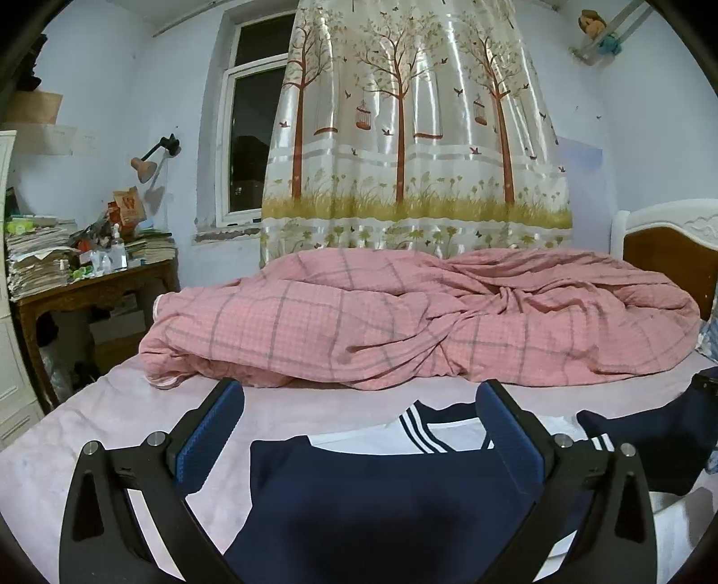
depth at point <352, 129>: 37.9 inches
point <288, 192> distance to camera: 39.7 inches
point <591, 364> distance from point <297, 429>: 23.5 inches
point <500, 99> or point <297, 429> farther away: Point <500, 99>
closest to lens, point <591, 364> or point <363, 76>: Point <591, 364>
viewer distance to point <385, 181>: 41.7 inches
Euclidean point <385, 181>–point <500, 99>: 27.0 inches
